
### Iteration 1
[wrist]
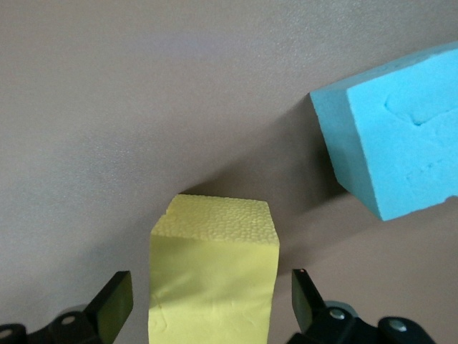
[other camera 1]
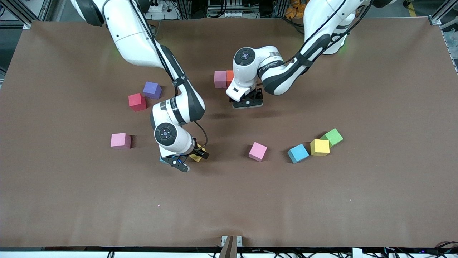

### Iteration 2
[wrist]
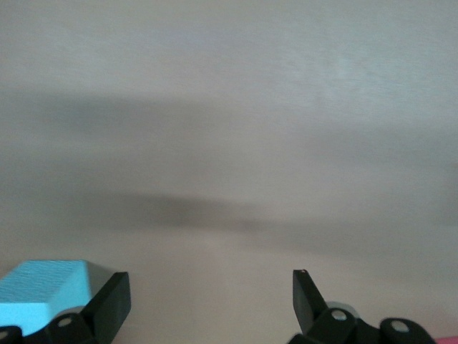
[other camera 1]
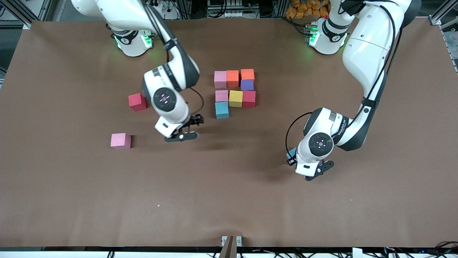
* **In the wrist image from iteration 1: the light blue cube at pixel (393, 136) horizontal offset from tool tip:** 7 cm to the right
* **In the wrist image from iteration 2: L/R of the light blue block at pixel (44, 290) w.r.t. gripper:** left
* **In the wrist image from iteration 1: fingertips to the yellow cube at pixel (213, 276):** 4 cm
